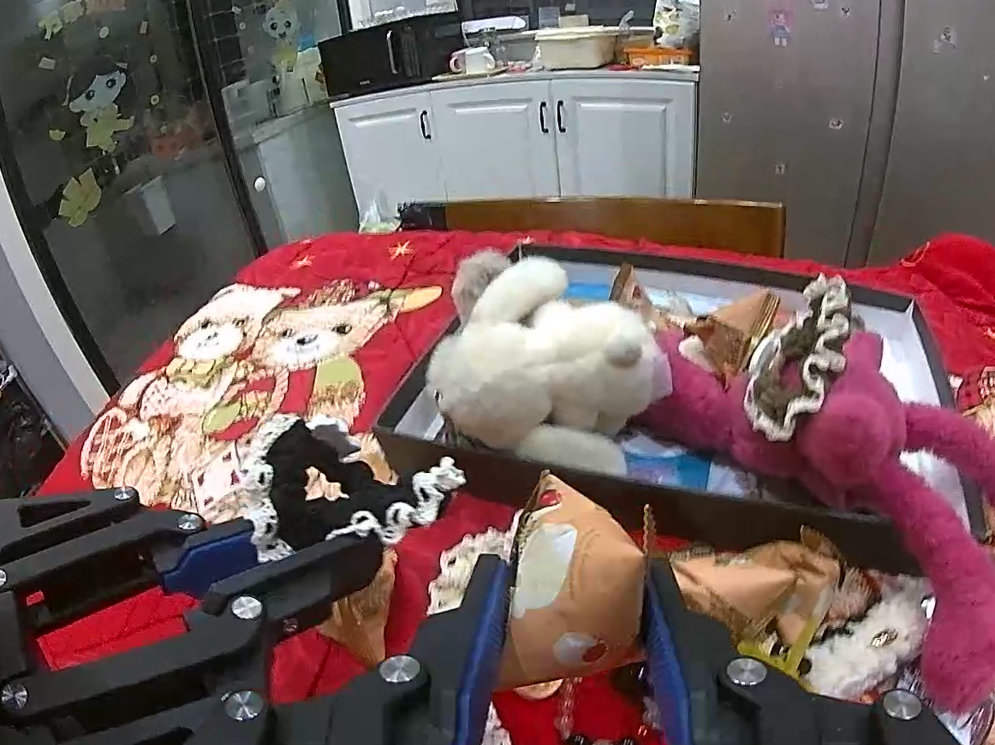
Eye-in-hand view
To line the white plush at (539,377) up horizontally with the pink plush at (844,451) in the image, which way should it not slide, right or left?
left
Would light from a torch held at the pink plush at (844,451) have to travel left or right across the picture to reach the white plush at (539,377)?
left
